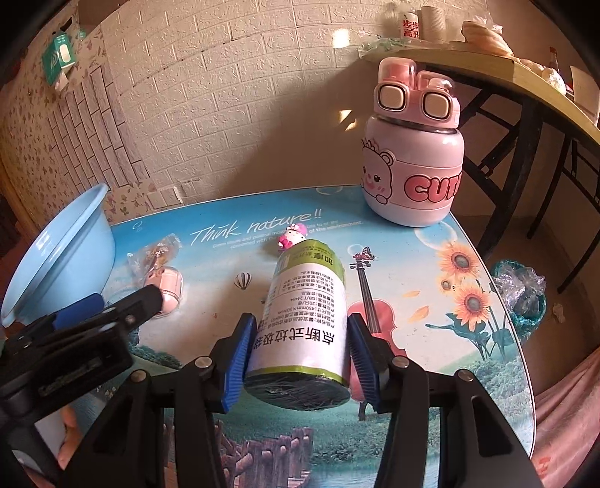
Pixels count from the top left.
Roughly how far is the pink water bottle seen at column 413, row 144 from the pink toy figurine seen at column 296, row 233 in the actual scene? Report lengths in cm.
13 cm.
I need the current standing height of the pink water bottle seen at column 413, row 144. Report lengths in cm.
15 cm.
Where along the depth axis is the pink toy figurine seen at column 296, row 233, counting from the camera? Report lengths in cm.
20 cm.
